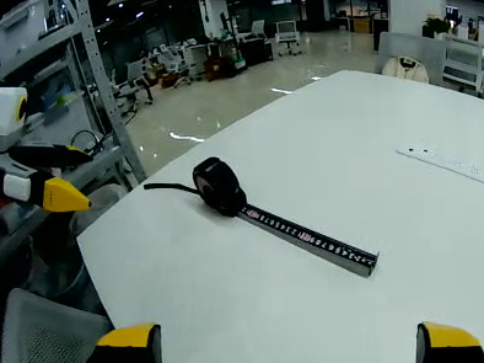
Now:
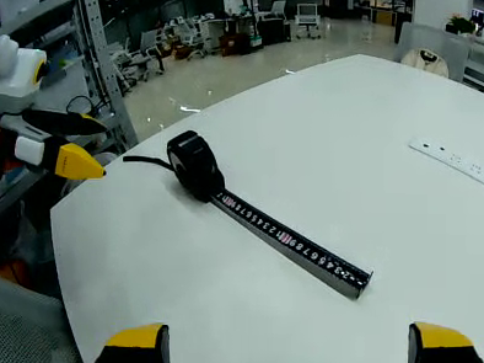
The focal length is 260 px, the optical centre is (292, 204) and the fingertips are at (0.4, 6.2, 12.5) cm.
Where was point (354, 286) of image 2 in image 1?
[366, 266]
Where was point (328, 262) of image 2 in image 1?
[343, 251]
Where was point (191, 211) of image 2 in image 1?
[220, 225]
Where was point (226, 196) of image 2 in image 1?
[250, 209]
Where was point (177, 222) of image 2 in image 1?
[209, 236]
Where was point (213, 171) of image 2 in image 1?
[237, 190]
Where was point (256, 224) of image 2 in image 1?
[279, 229]
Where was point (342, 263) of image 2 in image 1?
[353, 250]
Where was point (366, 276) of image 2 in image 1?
[374, 257]
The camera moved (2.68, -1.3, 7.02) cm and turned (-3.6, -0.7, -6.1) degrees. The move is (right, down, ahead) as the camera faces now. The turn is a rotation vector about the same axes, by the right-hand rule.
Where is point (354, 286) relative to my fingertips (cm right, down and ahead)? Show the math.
In image 1: (366, 266)
Lens distortion: small
Without the rotation = (366, 266) rotated by (3.6, 0.7, 6.1) degrees = (362, 257)
Shift in y = 257 - 286 = -29 px
Pixels from centre = 257 - 204 = 53 px
Depth = (focal length * move down - pixels from centre * move ahead) / shift = (260 * (-1.3) - 53 * 7.02) / (-29) = (-338 - 372.06) / (-29) = -710.06 / (-29) = 24.5 cm
Right of the camera: about 6.2 cm
Down from the camera: about 8.1 cm
From the fingertips = (right, down, depth) - fingertips = (6.2, 8.1, 24.5) - (0.4, 6.2, 12.5) = (5.8, 1.9, 12.0) cm
Would closing now pinch that exact spot? no
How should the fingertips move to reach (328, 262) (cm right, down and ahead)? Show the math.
In image 1: (343, 251)
Lens distortion: small
Without the rotation = (343, 251) rotated by (3.6, 0.7, 6.1) degrees = (341, 240)
Shift in y = 240 - 262 = -22 px
Pixels from centre = 240 - 204 = 36 px
Depth = (focal length * move down - pixels from centre * move ahead) / shift = (260 * (-1.3) - 36 * 7.02) / (-22) = (-338 - 252.72) / (-22) = -590.72 / (-22) = 26.9 cm
Right of the camera = (x - centre x) * depth / focal length = (328 - 292) * 26.9 / 260 = 3.7 cm
Down from the camera = (y - centre y) * depth / focal length = (262 - 204) * 26.9 / 260 = 6.0 cm
From the fingertips = (right, down, depth) - fingertips = (3.7, 6.0, 26.9) - (0.4, 6.2, 12.5) = (3.3, -0.2, 14.4) cm
Would closing now pinch that exact spot? no
